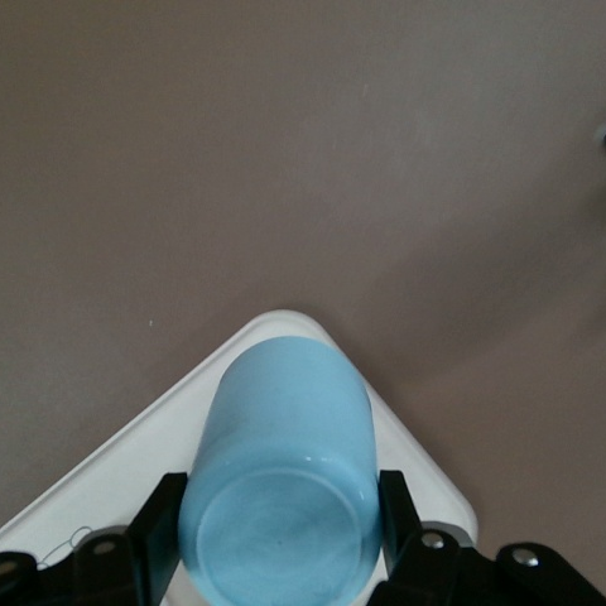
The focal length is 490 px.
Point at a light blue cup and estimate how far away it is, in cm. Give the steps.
Location: (280, 514)
Edge pixels: (192, 471), (376, 471)
Span in the image = 376 − 192 = 184 px
True span ≈ 5.2 cm
Distance = focal length × true span / span in the image = 490 × 5.2 / 184 = 13.8 cm
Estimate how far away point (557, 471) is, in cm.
33.8
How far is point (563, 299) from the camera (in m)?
0.329
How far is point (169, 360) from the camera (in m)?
0.332
